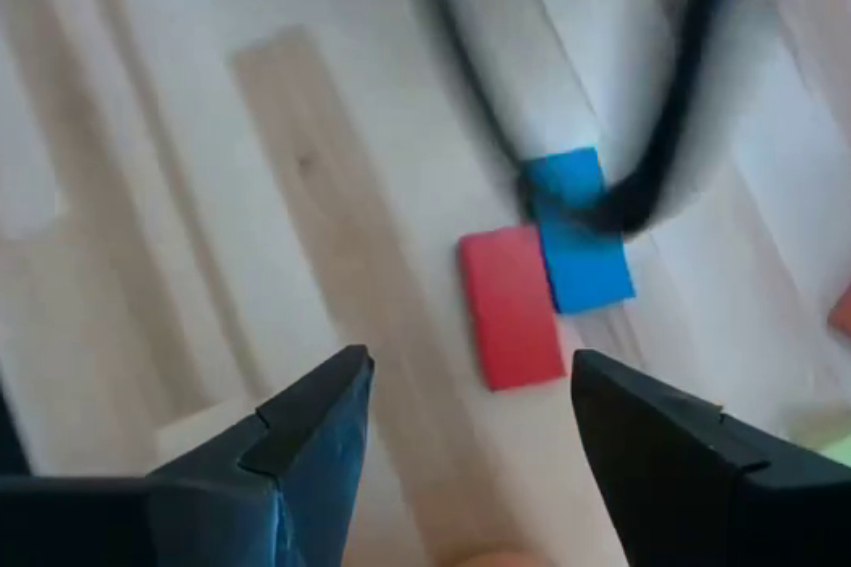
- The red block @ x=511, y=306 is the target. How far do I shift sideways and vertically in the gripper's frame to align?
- To line the gripper up with the red block @ x=511, y=306 in its own frame, it should move 2.3cm right and 2.5cm down.
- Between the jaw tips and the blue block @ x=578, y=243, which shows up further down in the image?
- In the image, the jaw tips appear further down.
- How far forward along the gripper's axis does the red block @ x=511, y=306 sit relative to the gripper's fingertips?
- In the gripper's forward direction, the gap from the tips to the red block @ x=511, y=306 measures 9.2cm.
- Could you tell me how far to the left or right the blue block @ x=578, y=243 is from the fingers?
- Laterally, the blue block @ x=578, y=243 lies away from the gripper tips by 5.0cm right.
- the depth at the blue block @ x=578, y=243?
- The camera sees the blue block @ x=578, y=243 at a depth of 20.6cm.
